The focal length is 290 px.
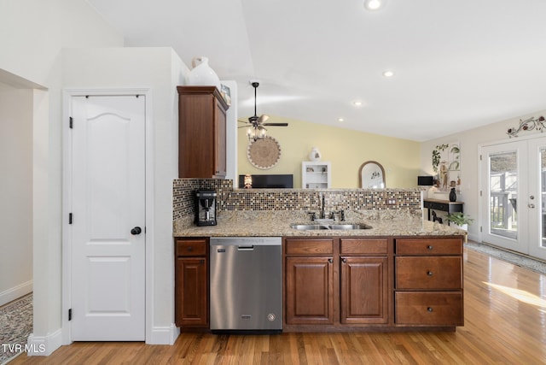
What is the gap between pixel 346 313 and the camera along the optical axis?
2365 mm

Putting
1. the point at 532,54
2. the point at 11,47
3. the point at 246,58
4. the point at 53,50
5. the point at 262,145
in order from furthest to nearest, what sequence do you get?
the point at 262,145, the point at 246,58, the point at 532,54, the point at 53,50, the point at 11,47

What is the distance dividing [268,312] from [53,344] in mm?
1642

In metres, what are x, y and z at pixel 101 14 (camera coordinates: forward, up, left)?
(2.68, 1.55, 1.60)

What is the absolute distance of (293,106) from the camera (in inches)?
246

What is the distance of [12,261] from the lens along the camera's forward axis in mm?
3137

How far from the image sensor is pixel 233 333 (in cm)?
240

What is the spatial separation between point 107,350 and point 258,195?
1.79 metres

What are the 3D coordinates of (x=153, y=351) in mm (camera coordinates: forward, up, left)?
(2180, -1280, 908)

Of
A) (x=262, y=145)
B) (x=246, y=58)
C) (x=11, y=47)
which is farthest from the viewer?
(x=262, y=145)

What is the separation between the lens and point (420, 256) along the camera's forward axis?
2.36m

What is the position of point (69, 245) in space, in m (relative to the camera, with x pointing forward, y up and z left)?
(2.27, -0.50, 1.60)

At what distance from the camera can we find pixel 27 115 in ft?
10.7

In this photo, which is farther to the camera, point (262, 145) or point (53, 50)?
point (262, 145)

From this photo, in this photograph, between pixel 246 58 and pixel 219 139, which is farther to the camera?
pixel 246 58

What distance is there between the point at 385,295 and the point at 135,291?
2.02 metres

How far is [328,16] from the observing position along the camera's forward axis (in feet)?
8.68

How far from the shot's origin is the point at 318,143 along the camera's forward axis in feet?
24.8

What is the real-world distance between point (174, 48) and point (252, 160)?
4246 millimetres

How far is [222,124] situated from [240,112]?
14.8 feet

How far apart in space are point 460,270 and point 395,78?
259cm

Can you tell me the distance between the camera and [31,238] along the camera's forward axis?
3.33 meters

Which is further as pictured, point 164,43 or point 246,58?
point 246,58
